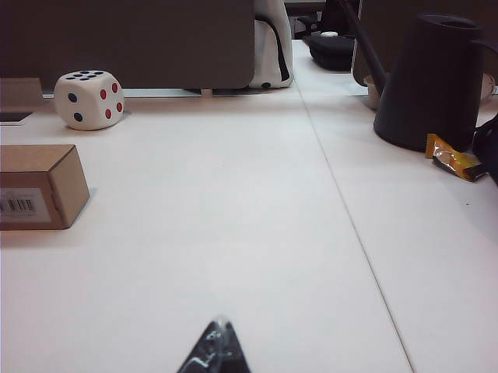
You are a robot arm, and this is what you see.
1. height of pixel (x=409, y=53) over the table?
127 millimetres.
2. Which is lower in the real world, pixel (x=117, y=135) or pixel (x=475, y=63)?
Pixel (x=117, y=135).
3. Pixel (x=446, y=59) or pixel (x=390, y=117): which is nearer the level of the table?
Pixel (x=390, y=117).
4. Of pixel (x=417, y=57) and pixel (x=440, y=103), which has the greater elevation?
Pixel (x=417, y=57).
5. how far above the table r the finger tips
143 millimetres.
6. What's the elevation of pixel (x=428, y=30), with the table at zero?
159 millimetres.
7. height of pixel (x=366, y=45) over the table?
116 millimetres.
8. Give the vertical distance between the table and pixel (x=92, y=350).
0 millimetres.
